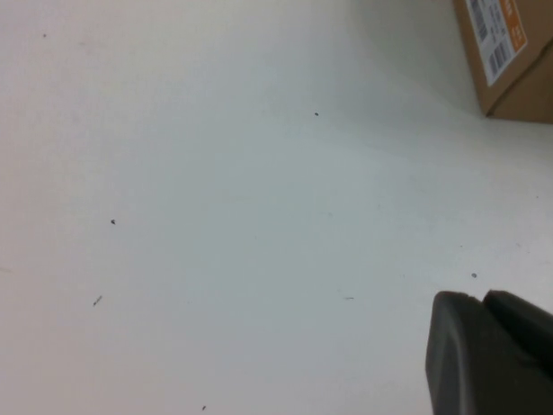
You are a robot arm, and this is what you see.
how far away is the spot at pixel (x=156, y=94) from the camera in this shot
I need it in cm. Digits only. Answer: 39.1
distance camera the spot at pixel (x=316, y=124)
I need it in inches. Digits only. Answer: 16.0
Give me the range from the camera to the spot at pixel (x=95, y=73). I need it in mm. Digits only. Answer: 388
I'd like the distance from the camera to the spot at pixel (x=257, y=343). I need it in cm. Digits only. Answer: 32.5
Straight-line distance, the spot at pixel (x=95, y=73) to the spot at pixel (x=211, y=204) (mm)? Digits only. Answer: 128
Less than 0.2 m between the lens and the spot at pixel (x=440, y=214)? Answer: No
